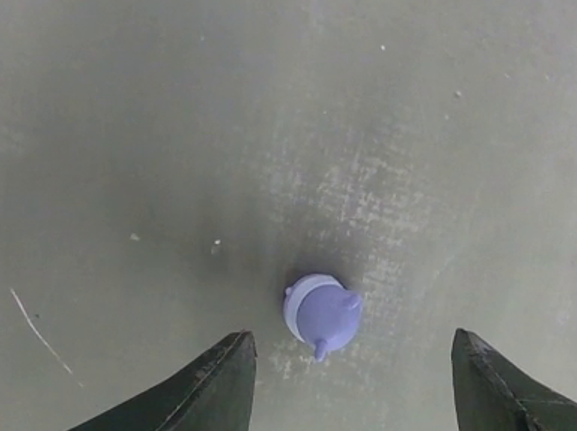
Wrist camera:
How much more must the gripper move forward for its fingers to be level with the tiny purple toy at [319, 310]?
1.0 centimetres
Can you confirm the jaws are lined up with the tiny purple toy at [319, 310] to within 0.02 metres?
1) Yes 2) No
1
